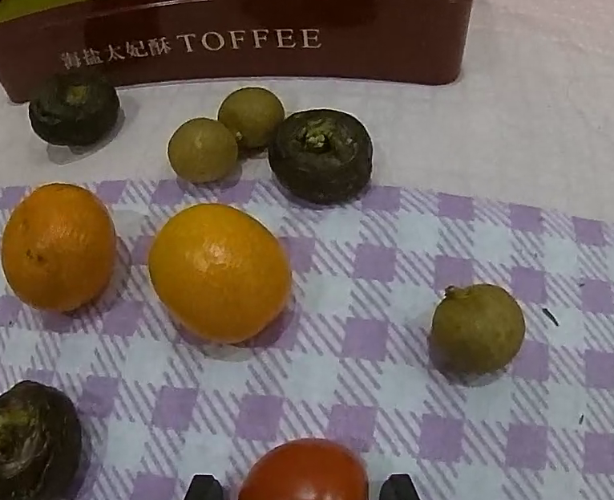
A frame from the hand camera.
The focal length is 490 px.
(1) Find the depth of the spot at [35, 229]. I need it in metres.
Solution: ~0.13 metres.
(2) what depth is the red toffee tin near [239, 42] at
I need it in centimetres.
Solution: ~20 centimetres.
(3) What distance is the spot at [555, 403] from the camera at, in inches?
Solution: ~5 inches.
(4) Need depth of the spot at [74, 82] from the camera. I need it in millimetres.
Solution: ~190 millimetres.
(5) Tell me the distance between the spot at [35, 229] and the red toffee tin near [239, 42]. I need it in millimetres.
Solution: ~117 millimetres.
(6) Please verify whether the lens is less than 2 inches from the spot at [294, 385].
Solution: No.
